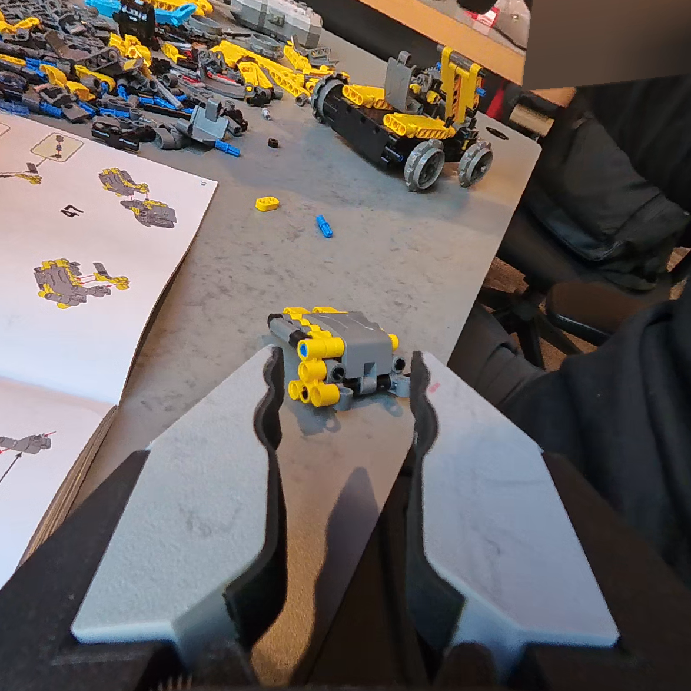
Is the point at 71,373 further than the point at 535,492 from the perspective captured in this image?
Yes

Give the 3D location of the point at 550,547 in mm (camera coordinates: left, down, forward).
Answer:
(-32, 32, 71)

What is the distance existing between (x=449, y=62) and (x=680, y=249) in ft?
3.953

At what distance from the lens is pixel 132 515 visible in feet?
0.251

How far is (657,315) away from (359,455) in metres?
0.189

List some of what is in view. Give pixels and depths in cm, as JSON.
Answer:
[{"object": "small grey-and-yellow block assembly", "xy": [337, 352], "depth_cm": 18.1}, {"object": "grey worktop", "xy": [322, 273], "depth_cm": 26.1}, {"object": "wheeled yellow-and-black build", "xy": [408, 120], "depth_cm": 39.4}]

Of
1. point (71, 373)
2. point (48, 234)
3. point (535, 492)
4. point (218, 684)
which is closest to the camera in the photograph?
point (218, 684)

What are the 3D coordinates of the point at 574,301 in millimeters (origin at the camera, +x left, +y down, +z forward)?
(-218, -38, 455)

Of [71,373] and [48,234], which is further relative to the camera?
[48,234]

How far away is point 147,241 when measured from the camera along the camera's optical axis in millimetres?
223

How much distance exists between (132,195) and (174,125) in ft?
0.264

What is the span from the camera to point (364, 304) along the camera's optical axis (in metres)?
0.253

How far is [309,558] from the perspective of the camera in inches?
5.44

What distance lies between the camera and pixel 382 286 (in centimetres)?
27.3

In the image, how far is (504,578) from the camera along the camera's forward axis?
6.6 centimetres

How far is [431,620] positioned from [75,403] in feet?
0.407

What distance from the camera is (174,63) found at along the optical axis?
41.5 centimetres

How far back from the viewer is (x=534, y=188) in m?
1.136
